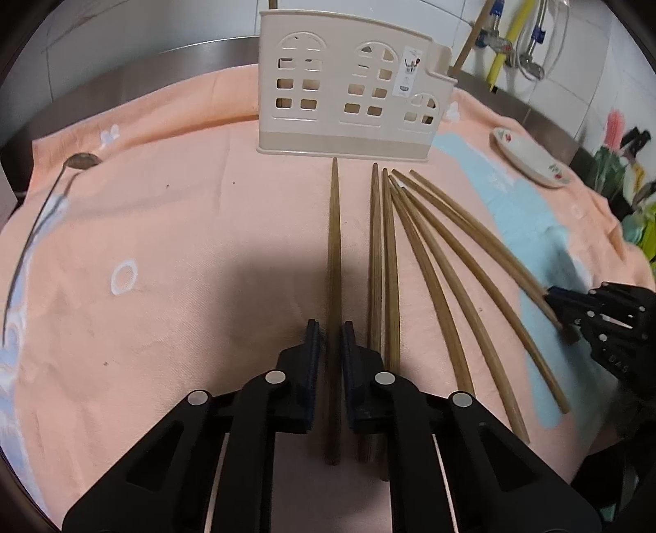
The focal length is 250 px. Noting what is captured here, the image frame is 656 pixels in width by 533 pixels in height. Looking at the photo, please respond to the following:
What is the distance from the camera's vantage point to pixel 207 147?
22.0 centimetres

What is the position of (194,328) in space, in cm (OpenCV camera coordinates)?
(-7.2, 3.3, 11.6)

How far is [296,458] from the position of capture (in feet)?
0.29

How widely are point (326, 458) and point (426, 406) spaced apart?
0.194 feet

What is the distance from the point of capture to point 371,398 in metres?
0.07

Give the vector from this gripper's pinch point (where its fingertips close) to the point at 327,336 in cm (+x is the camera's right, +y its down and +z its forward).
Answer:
(-0.1, 0.2, -0.5)

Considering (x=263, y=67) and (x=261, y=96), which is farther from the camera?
(x=261, y=96)

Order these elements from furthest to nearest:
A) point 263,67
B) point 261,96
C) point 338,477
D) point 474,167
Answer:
point 474,167 > point 261,96 > point 263,67 > point 338,477

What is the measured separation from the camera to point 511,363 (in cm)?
12.6

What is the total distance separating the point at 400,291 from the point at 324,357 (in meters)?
0.06

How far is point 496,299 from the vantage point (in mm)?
154

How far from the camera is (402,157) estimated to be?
0.25 m

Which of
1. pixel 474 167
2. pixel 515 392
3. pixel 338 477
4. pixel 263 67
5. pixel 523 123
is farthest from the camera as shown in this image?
pixel 523 123

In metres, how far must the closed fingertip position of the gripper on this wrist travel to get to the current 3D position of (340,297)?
0.02

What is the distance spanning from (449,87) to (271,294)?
250 millimetres

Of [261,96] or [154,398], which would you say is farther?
[261,96]

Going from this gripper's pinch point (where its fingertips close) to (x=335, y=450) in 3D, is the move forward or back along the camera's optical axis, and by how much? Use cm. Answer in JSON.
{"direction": "back", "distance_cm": 3.9}

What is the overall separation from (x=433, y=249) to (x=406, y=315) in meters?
0.06

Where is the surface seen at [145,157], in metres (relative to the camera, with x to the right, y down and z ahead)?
(-0.200, -0.116, 0.201)

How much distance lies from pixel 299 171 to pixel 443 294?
0.505 ft

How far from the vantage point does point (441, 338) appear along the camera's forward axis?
0.13 meters

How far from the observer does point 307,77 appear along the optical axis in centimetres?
16.9

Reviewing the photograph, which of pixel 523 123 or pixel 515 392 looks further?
pixel 523 123

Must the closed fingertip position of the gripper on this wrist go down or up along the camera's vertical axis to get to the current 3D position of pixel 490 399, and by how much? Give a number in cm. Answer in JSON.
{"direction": "down", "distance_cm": 4.4}

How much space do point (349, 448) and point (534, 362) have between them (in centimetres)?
14.2

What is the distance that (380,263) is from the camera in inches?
6.20

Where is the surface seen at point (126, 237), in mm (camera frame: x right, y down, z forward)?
(-151, -20, 141)
